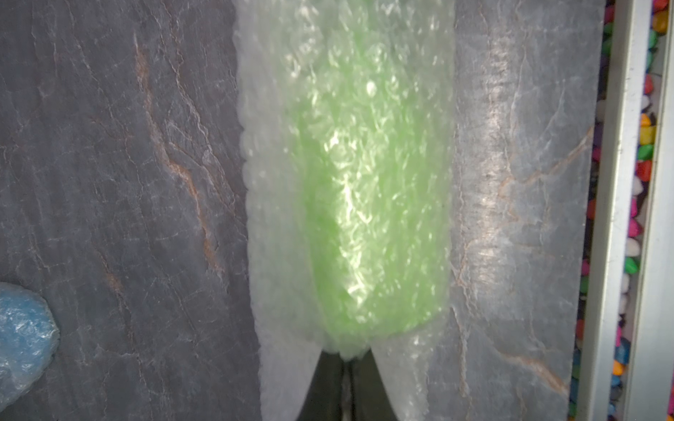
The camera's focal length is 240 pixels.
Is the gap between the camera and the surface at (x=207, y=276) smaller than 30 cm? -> Yes
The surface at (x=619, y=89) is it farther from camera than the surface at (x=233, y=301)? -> No
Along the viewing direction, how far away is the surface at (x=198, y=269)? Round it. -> 19 cm
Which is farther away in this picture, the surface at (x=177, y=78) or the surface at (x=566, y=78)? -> The surface at (x=177, y=78)
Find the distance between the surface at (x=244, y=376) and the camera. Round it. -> 19 cm
